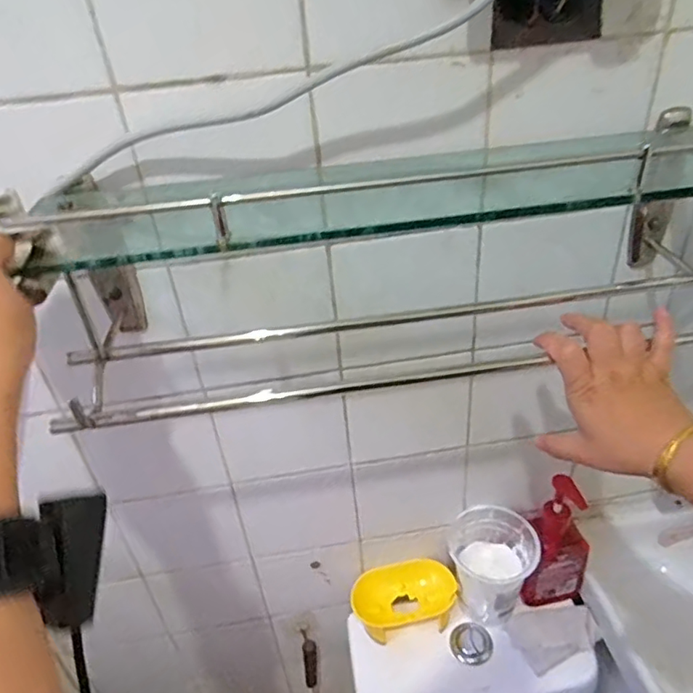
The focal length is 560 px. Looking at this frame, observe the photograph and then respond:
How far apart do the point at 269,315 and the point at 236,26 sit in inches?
10.40

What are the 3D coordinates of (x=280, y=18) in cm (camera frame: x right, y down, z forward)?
(-5.1, -25.5, 43.3)

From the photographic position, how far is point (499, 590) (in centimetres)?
73.8

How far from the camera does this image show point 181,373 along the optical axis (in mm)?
610

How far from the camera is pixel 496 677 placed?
780 mm

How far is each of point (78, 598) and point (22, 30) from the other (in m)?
0.406

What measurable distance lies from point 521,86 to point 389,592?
703mm

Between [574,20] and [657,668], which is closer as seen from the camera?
[574,20]

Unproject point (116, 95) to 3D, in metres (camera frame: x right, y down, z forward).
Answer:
(-0.185, -0.202, 0.447)

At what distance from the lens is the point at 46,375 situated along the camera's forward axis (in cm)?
58.8

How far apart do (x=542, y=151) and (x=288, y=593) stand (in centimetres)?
72.7

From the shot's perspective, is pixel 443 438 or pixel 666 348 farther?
pixel 443 438

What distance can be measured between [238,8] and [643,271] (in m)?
0.480

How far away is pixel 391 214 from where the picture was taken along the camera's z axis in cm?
53.8

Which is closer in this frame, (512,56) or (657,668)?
(512,56)

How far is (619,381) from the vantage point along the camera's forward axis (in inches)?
17.37

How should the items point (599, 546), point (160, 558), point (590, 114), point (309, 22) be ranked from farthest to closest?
point (599, 546) > point (160, 558) > point (590, 114) > point (309, 22)

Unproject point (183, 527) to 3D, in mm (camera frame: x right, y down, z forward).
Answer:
(-217, 241, 739)

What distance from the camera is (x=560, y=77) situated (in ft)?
1.602

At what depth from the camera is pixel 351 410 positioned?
2.191 ft

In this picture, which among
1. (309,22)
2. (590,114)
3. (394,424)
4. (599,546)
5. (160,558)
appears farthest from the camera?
(599,546)

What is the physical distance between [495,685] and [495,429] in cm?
37.2

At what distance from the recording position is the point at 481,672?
0.785 m
